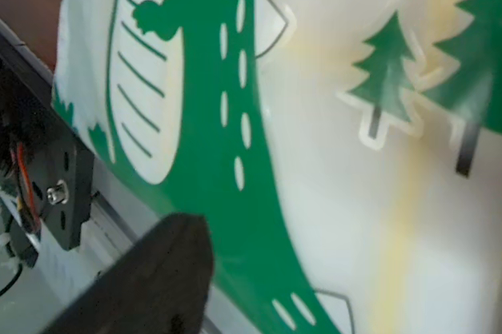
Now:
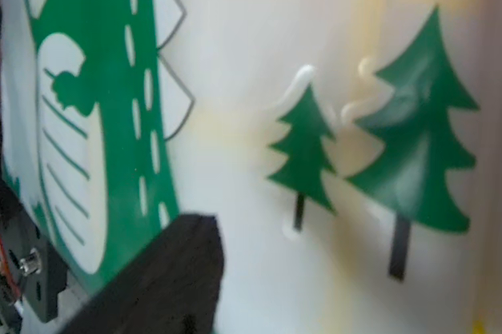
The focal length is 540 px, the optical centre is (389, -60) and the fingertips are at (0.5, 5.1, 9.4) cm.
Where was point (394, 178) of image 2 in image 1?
[466, 92]
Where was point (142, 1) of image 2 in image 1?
out of view
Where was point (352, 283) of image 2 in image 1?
[422, 178]
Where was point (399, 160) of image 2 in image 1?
[472, 76]
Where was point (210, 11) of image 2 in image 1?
out of view
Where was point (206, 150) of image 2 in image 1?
[295, 66]
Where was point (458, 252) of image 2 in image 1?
out of view
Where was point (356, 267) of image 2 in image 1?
[426, 165]
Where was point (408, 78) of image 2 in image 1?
[486, 9]
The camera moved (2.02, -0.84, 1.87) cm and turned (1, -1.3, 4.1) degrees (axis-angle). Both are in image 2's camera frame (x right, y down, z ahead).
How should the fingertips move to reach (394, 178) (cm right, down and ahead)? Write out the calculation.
In image 1: (466, 92)
Lens distortion: small
Corrected for the turn = (466, 92) rotated by (-1, 1.3, -4.1) degrees = (490, 96)
Shift in x = 490 - 394 = 96 px
Pixels from centre = 490 - 389 = 101 px
Depth = (focal length × move right - pixels from centre × move ahead) / shift = (540 × 2.02 - 101 × 1.87) / 96 = (1090.8 - 188.87) / 96 = 901.93 / 96 = 9.4 cm
Right of the camera ≈ 0.1 cm
Down from the camera ≈ 3.9 cm
Offset = (right, down, depth) - fingertips = (0.1, 3.9, 9.4) - (0.5, 5.1, 9.4) = (-0.4, -1.2, 0.0) cm
If I closed now, would that point be between the fingertips? maybe
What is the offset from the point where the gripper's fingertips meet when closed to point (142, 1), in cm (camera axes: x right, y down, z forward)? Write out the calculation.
In image 1: out of view, so can't triangulate
Estimated depth ≈ 12.0 cm
Right of the camera = (x - centre x) × depth / focal length = (142 - 389) × 12.0 / 540 = -5.5 cm
Down from the camera = (y - centre y) × depth / focal length = (1 - (-60)) × 12.0 / 540 = 1.4 cm
Offset = (right, down, depth) - fingertips = (-5.5, 1.4, 12.0) - (0.5, 5.1, 9.4) = (-6.0, -3.7, 2.6) cm
If I closed now, would that point be between the fingertips? no
